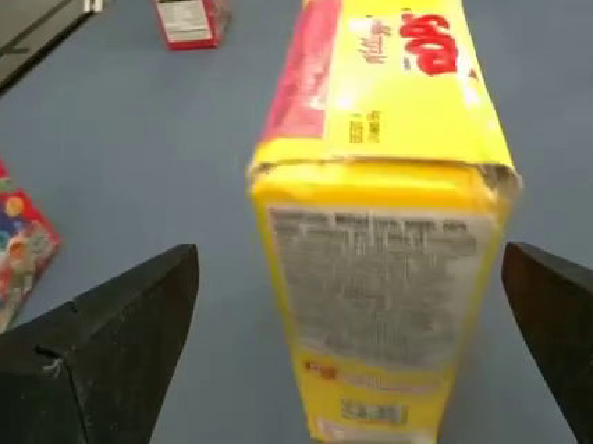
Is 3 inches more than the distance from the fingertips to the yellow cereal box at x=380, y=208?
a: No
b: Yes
b
